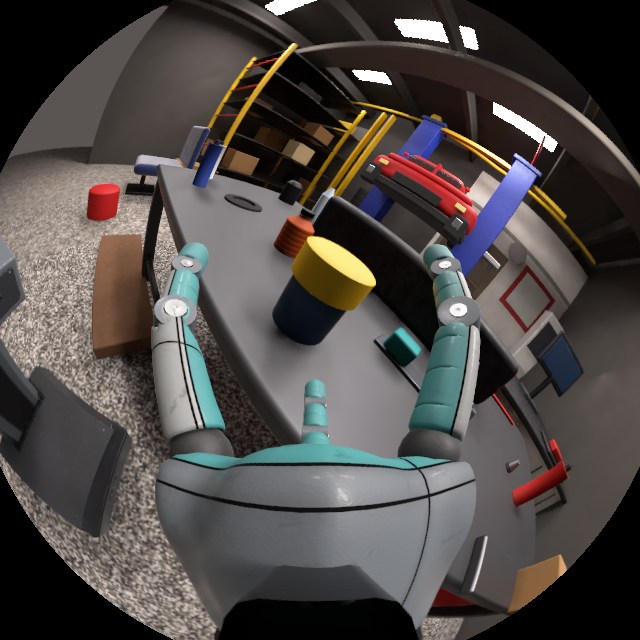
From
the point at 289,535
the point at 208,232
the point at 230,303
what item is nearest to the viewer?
the point at 289,535

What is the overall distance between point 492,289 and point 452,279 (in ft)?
17.04

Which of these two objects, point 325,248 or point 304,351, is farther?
point 304,351

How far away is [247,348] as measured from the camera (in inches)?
11.20

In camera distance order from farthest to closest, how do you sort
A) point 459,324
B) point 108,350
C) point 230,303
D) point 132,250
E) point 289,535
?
point 132,250 → point 108,350 → point 230,303 → point 459,324 → point 289,535

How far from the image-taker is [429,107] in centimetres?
259.6

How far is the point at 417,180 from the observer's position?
2.39 meters

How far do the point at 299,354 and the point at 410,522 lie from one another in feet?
1.04

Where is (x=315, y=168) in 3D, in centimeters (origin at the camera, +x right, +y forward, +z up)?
(-12.4, 481.0, 417.3)

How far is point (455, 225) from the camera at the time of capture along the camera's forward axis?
2.16 metres

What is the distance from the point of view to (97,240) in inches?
40.74

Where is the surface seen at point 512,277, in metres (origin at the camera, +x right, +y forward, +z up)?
(4.234, 3.236, 0.935)

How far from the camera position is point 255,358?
0.28m

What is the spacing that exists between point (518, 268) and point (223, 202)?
5.36 meters

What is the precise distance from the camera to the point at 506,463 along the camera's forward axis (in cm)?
41.3

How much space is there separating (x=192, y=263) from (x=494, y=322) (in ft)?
17.55

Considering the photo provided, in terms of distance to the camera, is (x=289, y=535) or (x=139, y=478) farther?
(x=139, y=478)

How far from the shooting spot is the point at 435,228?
3.03 meters

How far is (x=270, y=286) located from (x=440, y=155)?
609.5 centimetres

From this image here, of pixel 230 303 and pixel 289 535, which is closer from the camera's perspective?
pixel 289 535

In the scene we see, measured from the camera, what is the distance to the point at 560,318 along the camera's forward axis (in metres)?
2.50

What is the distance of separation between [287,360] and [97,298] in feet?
4.40

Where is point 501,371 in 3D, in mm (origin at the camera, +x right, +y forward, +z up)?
(587, 495, -167)
